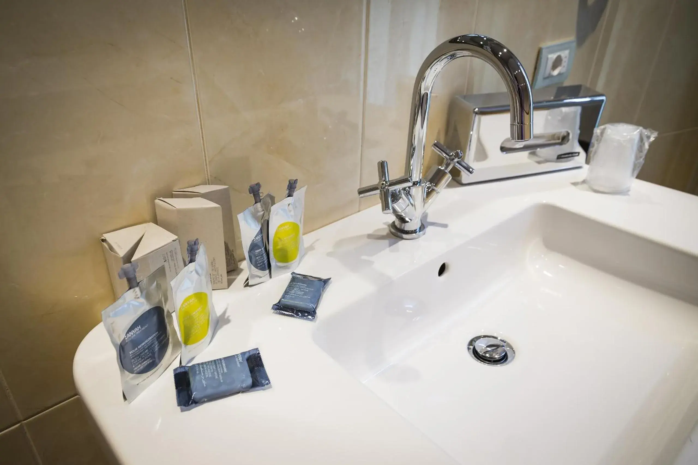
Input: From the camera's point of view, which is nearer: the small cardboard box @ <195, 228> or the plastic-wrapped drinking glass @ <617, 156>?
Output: small cardboard box
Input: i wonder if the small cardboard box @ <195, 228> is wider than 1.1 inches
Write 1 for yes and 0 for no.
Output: 1
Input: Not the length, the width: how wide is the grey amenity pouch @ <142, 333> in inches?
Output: 2.3
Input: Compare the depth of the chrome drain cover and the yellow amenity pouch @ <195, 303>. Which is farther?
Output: chrome drain cover
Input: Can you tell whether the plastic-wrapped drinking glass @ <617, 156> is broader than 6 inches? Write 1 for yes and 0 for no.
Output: 0
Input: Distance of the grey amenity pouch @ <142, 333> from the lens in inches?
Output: 20.7
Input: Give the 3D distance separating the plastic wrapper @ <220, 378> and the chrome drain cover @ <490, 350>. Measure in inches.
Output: 13.0
